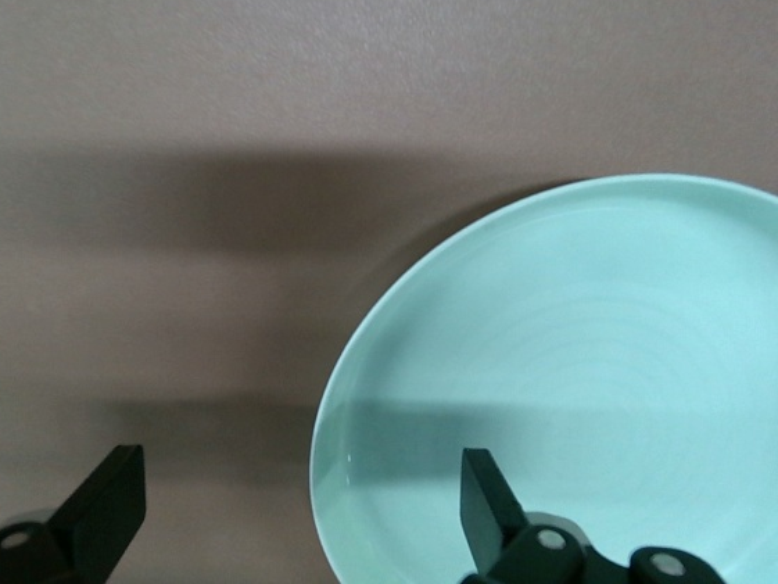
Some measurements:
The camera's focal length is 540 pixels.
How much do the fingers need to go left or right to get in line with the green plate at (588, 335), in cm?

right by 8.8 centimeters

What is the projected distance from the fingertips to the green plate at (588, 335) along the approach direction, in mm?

6 millimeters

